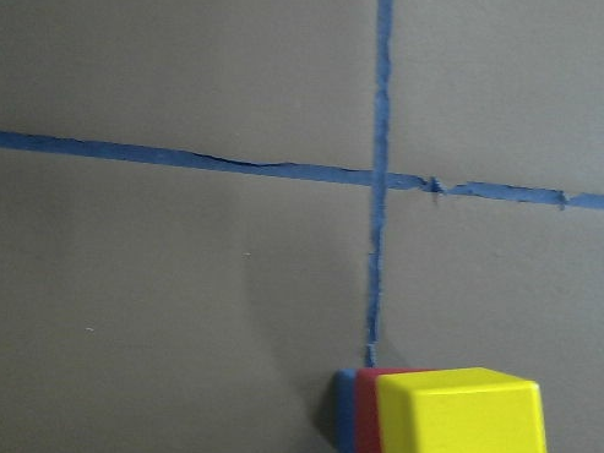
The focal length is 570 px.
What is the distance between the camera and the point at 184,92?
0.374 metres

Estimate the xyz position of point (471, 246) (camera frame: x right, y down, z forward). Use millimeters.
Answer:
(113, 14, 377)

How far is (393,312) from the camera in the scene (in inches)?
14.38

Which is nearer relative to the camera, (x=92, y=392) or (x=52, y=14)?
(x=92, y=392)

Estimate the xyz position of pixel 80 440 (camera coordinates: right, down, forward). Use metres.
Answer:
(-0.130, 0.126, 0.336)

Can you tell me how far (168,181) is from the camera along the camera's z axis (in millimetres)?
364

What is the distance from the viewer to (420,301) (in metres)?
0.368

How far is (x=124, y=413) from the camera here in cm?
34.0

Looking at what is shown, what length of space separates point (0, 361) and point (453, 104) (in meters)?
0.329

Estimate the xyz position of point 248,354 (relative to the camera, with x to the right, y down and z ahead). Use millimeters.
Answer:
(-33, 80, 353)

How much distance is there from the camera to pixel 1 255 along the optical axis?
0.347m

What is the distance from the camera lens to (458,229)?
1.240ft

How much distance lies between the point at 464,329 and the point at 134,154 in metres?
0.240

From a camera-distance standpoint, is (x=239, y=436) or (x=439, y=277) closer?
(x=239, y=436)

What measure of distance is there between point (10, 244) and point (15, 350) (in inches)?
2.49

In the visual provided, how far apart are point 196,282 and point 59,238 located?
8.6 cm

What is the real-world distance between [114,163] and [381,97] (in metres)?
0.178

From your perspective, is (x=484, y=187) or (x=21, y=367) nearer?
(x=21, y=367)

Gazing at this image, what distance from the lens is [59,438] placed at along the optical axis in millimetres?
335

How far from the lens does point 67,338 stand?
0.344m

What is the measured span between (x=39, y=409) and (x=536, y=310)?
12.50 inches
